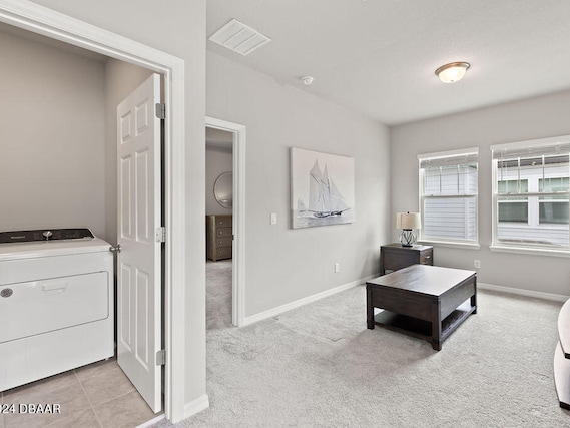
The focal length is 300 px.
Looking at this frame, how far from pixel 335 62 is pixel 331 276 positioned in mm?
2631

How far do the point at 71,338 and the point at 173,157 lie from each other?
1614mm

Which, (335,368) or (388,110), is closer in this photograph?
(335,368)

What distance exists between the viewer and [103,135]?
3.04 meters

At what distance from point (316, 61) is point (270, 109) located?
2.32 feet

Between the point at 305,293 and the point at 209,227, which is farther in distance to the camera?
the point at 209,227

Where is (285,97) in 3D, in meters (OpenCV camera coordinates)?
(0.01, -1.36, 3.53)

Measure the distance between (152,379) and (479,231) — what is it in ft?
14.9

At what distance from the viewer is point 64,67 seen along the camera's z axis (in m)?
2.83

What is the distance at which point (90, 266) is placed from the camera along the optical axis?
7.55 ft

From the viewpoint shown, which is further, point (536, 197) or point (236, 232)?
point (536, 197)

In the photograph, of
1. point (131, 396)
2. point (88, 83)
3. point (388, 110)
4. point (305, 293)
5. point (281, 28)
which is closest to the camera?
point (131, 396)

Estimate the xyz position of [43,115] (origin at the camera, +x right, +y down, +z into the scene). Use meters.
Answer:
(-2.12, -0.86, 2.74)

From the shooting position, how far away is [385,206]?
5.20 m

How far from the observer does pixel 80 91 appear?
2.91 meters

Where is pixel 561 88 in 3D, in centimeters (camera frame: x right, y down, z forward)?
(337, -153, 354)

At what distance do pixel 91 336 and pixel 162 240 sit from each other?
1218 mm

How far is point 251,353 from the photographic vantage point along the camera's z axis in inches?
100

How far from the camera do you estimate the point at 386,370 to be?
7.28ft

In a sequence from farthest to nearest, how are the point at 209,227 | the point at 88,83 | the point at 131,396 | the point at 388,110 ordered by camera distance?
the point at 209,227, the point at 388,110, the point at 88,83, the point at 131,396

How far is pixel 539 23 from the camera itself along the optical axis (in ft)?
7.42

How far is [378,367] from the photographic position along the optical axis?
2263mm

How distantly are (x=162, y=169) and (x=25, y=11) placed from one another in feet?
2.82
